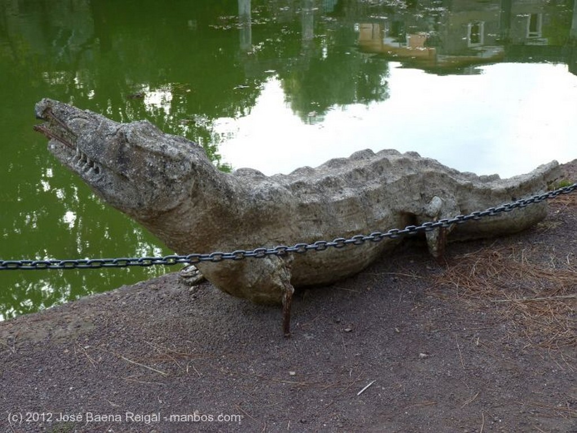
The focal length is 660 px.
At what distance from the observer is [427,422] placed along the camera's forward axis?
333 centimetres

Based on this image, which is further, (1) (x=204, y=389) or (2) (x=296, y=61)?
(2) (x=296, y=61)

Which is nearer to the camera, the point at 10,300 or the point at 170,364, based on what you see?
the point at 170,364

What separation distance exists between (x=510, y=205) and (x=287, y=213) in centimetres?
132

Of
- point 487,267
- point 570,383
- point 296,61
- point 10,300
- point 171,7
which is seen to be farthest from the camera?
point 171,7

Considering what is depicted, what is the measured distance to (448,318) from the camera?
4.13 metres

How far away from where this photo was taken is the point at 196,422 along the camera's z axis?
3.38 m

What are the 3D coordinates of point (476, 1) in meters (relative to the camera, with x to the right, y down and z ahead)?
(4.97, -5.67, 17.50)

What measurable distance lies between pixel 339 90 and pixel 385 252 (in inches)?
260

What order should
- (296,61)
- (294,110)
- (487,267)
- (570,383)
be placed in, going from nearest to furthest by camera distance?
(570,383), (487,267), (294,110), (296,61)

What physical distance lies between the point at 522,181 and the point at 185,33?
1072 cm

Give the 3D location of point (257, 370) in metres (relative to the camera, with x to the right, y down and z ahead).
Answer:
(-0.18, 0.87, 3.75)

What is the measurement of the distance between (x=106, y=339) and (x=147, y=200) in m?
1.14

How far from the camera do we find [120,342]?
13.3 ft

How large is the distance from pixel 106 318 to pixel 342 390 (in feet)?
5.56

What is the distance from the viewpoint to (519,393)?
11.5 ft

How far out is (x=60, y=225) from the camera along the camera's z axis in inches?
263

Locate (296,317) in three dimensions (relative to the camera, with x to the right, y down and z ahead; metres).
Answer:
(0.05, 0.64, 4.21)

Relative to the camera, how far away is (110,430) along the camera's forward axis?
333 centimetres

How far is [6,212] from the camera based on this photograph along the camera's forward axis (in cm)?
693

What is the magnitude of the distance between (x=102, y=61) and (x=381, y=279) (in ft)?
30.4

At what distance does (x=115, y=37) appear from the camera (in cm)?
1398

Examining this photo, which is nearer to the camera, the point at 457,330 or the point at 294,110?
the point at 457,330
